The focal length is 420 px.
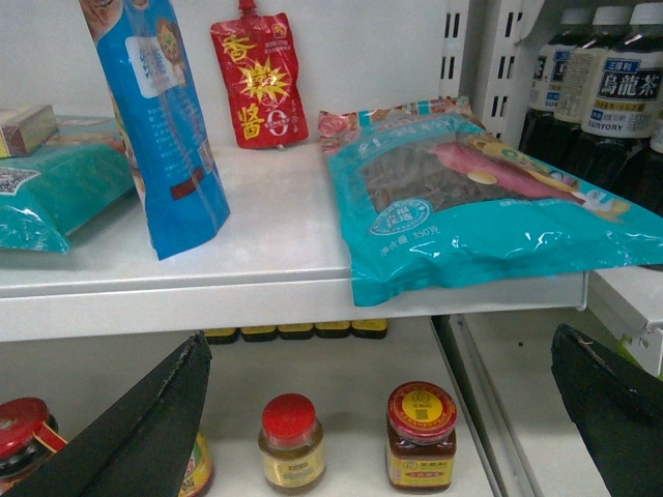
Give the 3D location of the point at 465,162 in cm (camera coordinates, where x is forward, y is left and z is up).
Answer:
(32.6, -9.8, 7.6)

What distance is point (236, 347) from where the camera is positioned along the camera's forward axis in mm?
649

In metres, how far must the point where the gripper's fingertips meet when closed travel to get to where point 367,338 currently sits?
0.57

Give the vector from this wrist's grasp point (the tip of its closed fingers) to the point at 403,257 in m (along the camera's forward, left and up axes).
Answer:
(0.146, -0.029, 0.024)

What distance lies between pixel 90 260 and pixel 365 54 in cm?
40.3

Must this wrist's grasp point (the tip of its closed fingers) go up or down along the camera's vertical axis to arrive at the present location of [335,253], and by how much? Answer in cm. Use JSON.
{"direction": "up", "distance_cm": 2.7}

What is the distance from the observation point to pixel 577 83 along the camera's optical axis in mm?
434

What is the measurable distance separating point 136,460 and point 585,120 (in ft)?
1.57

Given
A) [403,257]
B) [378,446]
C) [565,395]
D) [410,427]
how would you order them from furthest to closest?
[378,446] → [410,427] → [403,257] → [565,395]

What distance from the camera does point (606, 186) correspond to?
0.42 m

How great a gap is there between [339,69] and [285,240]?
31.4 cm

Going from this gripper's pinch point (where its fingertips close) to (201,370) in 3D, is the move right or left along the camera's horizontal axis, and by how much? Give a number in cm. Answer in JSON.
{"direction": "left", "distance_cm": 4.0}

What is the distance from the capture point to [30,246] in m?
0.27

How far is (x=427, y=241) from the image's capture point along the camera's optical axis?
9.82 inches

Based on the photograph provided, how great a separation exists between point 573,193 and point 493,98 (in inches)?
12.55

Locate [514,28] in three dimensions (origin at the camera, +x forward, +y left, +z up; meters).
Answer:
(0.518, -0.219, 0.291)

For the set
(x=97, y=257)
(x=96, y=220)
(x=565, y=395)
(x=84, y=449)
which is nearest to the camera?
(x=84, y=449)

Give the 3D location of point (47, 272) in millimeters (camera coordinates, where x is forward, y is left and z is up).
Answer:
(280, 198, -9)

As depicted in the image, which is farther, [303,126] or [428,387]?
[303,126]

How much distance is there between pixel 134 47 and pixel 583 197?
0.31 meters

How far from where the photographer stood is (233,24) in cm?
48.3

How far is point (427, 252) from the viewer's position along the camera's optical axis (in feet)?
0.80

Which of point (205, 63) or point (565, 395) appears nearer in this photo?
point (565, 395)

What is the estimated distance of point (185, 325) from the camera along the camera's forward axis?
27.6 centimetres

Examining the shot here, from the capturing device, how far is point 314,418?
1.344 ft

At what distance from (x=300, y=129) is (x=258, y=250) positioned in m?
0.29

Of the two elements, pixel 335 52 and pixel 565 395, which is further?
pixel 335 52
